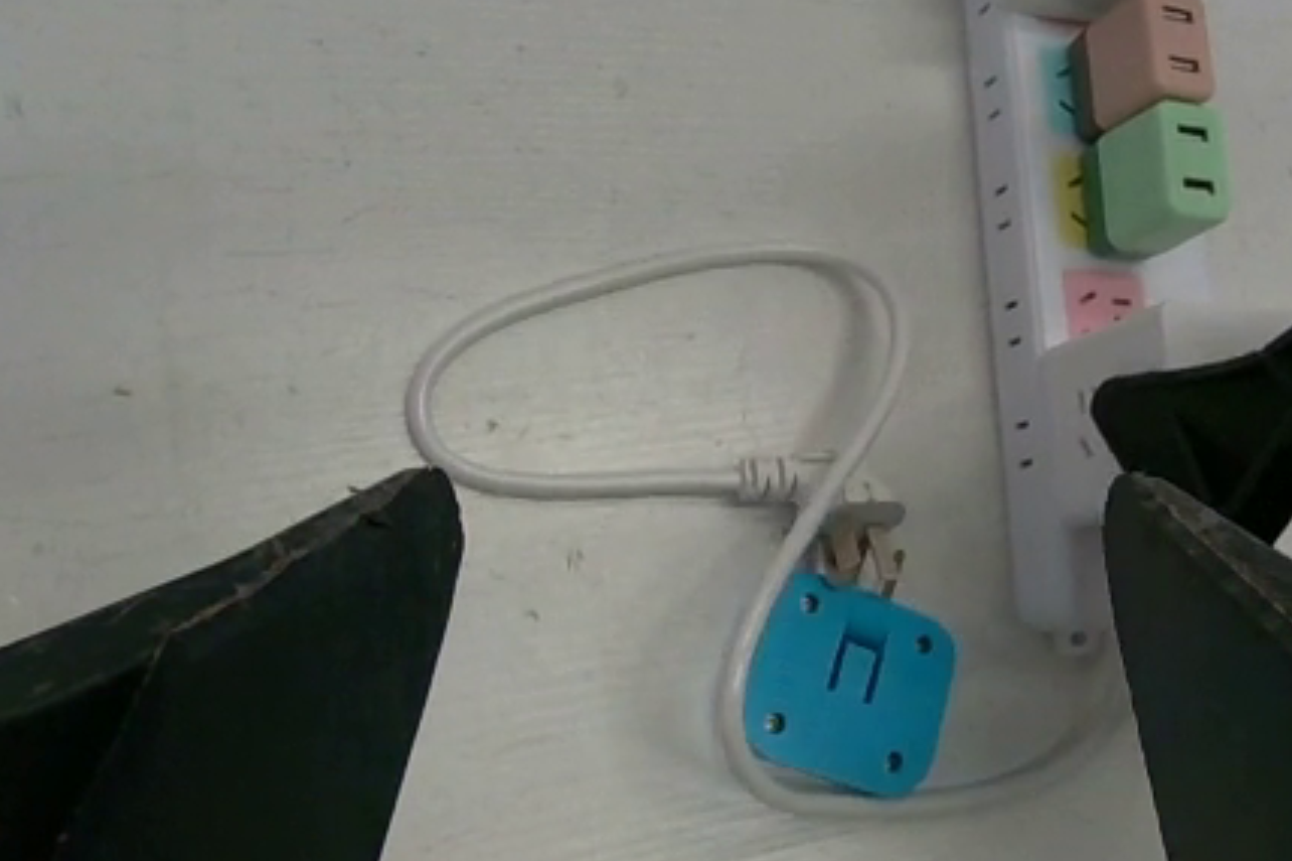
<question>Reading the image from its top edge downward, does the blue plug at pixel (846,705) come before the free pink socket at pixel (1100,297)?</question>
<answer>no</answer>
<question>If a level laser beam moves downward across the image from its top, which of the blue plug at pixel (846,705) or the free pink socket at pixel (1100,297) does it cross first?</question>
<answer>the free pink socket</answer>
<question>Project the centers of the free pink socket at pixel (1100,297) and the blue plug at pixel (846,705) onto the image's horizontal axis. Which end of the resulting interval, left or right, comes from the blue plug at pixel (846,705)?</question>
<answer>left</answer>
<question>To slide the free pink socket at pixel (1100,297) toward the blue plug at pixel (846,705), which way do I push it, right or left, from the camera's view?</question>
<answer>left</answer>
